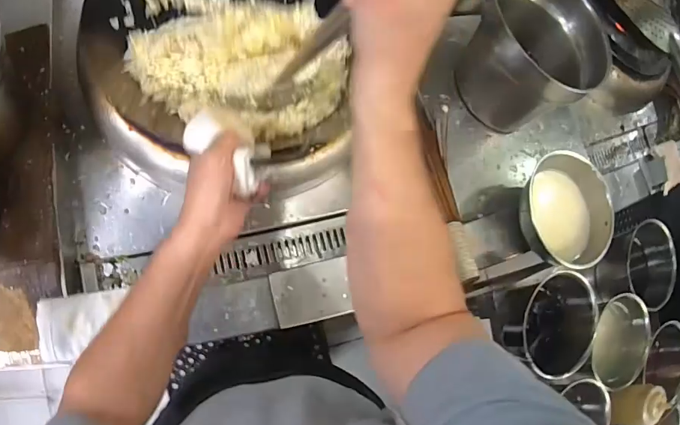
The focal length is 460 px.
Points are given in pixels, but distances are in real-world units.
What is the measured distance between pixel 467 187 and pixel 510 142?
0.131 meters

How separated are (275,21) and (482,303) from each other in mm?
529

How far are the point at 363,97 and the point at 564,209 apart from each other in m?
0.540

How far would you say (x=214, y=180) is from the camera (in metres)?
0.406

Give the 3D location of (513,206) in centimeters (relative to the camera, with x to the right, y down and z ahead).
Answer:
(30.8, -0.3, 77.2)

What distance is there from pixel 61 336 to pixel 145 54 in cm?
40.5

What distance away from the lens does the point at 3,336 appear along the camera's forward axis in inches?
20.60

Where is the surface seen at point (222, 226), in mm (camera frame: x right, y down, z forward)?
(-110, 14, 426)

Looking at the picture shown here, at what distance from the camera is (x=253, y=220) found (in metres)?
0.721

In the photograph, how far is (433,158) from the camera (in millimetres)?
712

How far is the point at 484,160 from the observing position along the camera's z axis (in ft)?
2.522

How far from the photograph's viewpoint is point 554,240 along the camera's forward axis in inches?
25.55

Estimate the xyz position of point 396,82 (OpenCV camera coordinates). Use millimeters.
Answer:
(36, -77, 273)

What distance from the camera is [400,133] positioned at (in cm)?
29.7

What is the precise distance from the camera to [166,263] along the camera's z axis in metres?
0.392

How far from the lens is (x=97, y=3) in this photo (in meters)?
0.518
